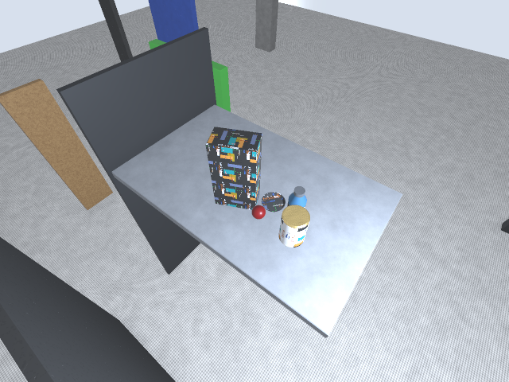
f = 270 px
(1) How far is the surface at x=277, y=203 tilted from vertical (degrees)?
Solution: 90
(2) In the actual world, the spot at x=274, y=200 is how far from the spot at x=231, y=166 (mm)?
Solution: 219
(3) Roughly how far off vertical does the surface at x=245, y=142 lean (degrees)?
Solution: 90
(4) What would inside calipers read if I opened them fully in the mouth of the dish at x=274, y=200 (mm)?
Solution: 72
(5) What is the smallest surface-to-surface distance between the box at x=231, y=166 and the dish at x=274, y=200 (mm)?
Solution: 13
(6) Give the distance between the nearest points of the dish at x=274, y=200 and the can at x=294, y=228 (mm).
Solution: 53
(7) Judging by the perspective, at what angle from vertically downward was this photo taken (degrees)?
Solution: 40
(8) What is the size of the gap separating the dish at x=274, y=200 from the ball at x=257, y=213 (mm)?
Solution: 9
